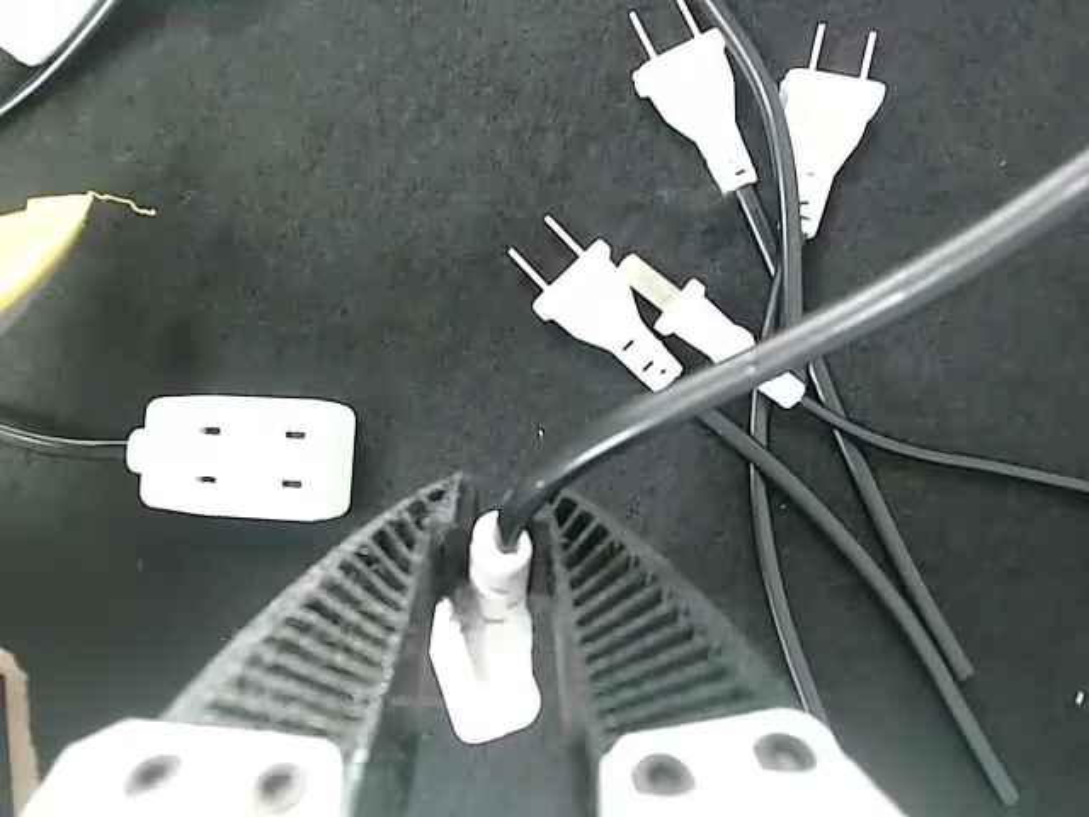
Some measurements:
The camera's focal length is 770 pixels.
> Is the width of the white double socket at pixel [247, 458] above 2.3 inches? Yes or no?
no
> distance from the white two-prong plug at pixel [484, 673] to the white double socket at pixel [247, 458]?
3 inches
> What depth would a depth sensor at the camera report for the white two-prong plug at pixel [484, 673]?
5 inches
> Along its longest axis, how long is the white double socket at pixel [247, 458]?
2 inches
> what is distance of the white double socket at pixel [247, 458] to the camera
7 inches
